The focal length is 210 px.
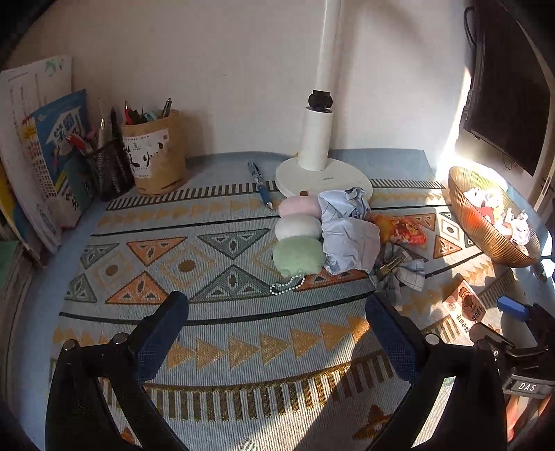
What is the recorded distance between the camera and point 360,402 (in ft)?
0.387

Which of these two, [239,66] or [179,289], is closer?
[179,289]

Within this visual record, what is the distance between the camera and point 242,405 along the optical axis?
0.389 feet

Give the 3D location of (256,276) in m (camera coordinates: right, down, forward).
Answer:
(-0.019, 0.044, 0.208)

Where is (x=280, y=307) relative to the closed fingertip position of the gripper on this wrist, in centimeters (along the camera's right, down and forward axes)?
(0.5, 3.3, 5.3)

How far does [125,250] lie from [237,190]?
7.11 inches

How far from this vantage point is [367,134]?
0.387 m

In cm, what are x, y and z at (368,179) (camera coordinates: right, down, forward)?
(15.8, -8.8, 32.9)

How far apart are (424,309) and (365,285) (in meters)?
0.077

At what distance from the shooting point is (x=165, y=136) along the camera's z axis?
25.0cm

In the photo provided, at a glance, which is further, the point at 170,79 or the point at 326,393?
the point at 170,79

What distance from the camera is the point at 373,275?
19.8 cm

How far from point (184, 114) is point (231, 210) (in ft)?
0.662

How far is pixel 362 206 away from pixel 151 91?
37.6 centimetres

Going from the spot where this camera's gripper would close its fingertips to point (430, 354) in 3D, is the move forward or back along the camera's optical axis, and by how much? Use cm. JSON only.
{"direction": "back", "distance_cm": 7.8}

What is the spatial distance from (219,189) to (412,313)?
0.305 meters

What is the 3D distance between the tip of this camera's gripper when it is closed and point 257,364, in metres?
0.072

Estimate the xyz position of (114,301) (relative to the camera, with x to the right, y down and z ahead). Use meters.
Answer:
(-0.168, 0.073, 0.167)

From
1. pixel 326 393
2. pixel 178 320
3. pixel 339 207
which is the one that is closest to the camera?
pixel 178 320

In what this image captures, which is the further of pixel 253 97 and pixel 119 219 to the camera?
pixel 253 97

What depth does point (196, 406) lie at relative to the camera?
0.369 ft

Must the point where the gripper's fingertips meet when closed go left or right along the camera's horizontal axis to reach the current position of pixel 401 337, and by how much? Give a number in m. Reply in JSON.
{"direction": "right", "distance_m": 0.051}

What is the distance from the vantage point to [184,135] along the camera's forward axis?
332 millimetres

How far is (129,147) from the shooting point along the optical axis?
240mm

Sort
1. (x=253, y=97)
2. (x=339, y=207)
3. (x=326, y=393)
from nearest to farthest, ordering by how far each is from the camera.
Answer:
(x=326, y=393) < (x=339, y=207) < (x=253, y=97)

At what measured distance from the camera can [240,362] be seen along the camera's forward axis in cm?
14.5

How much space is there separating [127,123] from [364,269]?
36.7cm
